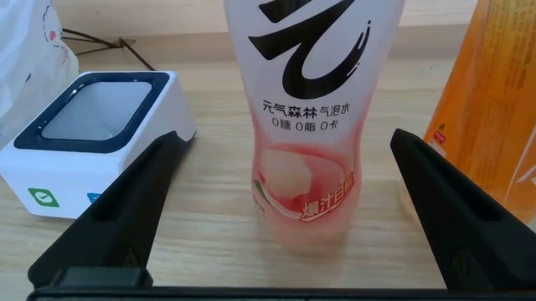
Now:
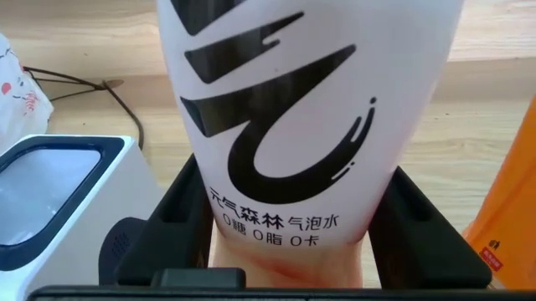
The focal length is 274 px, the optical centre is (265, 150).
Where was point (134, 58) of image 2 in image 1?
[145, 18]
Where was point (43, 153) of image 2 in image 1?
[101, 85]
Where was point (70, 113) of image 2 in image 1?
[92, 67]
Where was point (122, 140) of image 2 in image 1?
[167, 74]
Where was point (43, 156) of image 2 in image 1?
[102, 87]
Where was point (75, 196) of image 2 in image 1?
[140, 111]
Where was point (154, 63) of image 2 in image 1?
[165, 23]
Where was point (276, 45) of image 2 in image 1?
out of view
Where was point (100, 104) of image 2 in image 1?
[117, 60]
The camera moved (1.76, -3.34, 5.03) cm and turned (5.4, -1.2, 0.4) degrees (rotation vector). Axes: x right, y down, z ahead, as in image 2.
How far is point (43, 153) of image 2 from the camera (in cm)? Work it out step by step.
In image 1: (101, 85)
Lens distortion: small
Without the rotation = (101, 85) rotated by (-5.4, 1.2, -0.4) degrees = (111, 113)
Parallax in x = 111 − 43 = 68 px
Pixels from centre = 111 − 265 = -154 px
Depth = (focal length × move right − pixels from centre × move ahead) / parallax = (274 × 1.76 − (-154) × 5.03) / 68 = (482.24 − (-774.62)) / 68 = 1256.86 / 68 = 18.5 cm
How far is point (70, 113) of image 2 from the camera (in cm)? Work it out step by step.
In image 1: (92, 67)
Lens distortion: small
Without the rotation = (92, 67) rotated by (-5.4, 1.2, -0.4) degrees = (103, 96)
Parallax in x = 103 − 70 = 33 px
Pixels from centre = 103 − 265 = -162 px
Depth = (focal length × move right − pixels from centre × move ahead) / parallax = (274 × 1.76 − (-162) × 5.03) / 33 = (482.24 − (-814.86)) / 33 = 1297.1 / 33 = 39.3 cm
